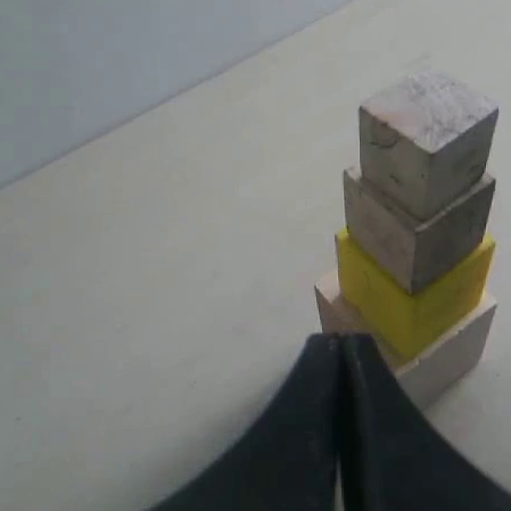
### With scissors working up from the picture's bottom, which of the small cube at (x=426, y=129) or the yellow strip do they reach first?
the yellow strip

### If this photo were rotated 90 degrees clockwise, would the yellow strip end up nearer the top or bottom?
bottom

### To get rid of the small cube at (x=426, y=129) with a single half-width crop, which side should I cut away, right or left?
right

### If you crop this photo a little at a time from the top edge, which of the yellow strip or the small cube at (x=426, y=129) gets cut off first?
the small cube

